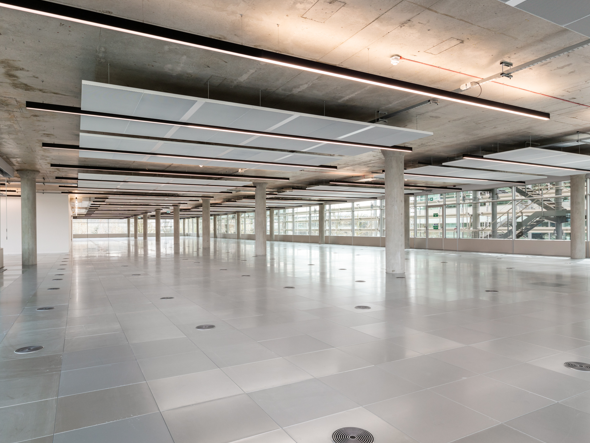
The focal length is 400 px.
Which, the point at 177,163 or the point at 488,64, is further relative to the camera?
the point at 177,163

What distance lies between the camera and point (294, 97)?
10110mm

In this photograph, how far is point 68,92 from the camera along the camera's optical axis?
955 cm

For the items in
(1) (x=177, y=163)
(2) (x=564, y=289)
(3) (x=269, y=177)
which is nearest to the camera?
(2) (x=564, y=289)

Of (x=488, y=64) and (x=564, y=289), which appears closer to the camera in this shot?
(x=488, y=64)

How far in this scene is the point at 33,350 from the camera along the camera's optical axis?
576 cm

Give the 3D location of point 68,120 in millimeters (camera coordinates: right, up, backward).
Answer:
(-6757, 2986, -12183)

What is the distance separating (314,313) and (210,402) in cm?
437

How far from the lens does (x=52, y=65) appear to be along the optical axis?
802 cm

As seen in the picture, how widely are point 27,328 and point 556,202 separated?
27.3m

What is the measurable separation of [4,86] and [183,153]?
5.78 metres

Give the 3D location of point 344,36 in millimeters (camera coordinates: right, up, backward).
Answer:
(850, 3165, -7015)

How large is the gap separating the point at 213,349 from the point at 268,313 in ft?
8.31

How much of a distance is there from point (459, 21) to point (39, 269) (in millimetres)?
19082

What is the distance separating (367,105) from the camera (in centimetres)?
1077

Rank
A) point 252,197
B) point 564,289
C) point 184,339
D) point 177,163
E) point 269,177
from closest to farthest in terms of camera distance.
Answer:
point 184,339, point 564,289, point 177,163, point 269,177, point 252,197

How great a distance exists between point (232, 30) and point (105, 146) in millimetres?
7730

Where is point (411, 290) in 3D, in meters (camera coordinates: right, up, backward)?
(3.20, -1.91, -11.10)

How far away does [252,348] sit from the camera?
574 centimetres

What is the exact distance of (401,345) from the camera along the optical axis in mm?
5794

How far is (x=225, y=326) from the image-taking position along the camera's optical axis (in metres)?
7.12

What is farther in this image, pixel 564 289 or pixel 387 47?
pixel 564 289

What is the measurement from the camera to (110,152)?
45.7ft
